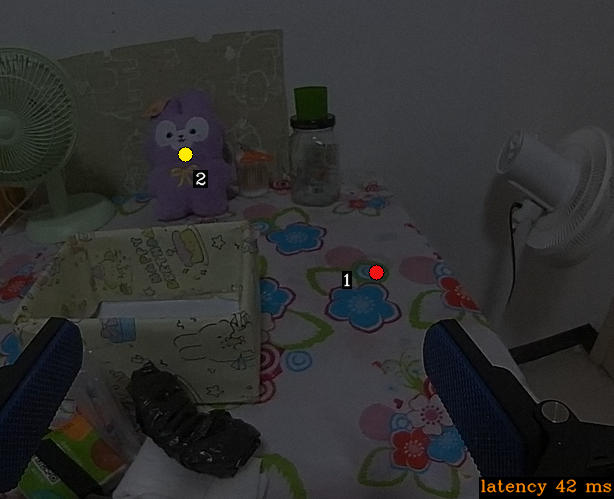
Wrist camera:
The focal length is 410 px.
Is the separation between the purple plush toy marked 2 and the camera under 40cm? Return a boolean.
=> false
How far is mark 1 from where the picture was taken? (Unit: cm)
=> 49.5cm
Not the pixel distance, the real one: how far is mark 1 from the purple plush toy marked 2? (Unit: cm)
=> 34.8cm
